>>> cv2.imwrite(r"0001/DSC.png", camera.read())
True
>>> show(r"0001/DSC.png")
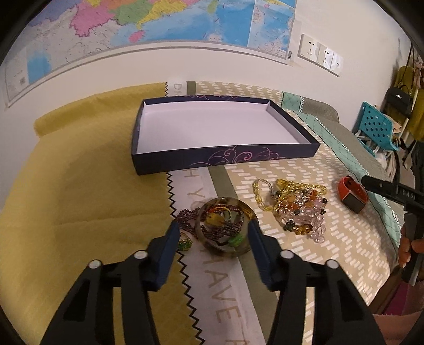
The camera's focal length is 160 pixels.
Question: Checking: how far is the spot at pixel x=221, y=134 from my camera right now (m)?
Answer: Approx. 0.260 m.

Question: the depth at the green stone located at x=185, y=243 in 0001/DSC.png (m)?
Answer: Approx. 0.134 m.

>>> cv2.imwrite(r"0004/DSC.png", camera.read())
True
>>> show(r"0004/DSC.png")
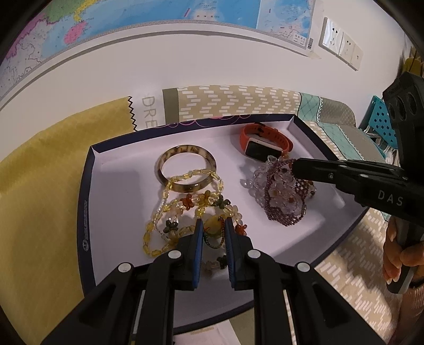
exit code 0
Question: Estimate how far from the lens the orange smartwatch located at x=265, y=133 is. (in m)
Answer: Approx. 0.216 m.

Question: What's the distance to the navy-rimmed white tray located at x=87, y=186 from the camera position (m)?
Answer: Approx. 0.123 m.

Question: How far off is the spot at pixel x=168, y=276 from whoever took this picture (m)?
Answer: Approx. 0.062 m.

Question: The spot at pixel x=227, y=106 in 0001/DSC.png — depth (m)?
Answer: Approx. 0.331 m.

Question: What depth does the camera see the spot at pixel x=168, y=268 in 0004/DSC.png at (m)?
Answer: Approx. 0.067 m.

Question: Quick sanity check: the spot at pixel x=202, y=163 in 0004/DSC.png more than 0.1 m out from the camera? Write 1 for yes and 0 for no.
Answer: 1

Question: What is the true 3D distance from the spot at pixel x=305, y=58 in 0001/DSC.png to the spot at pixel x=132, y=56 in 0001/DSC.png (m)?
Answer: Approx. 0.504 m.

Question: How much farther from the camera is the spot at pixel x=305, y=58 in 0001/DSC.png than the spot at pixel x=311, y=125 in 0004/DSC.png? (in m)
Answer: 0.074 m.

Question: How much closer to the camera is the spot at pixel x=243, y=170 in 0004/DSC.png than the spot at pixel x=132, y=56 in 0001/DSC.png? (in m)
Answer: 0.081 m.

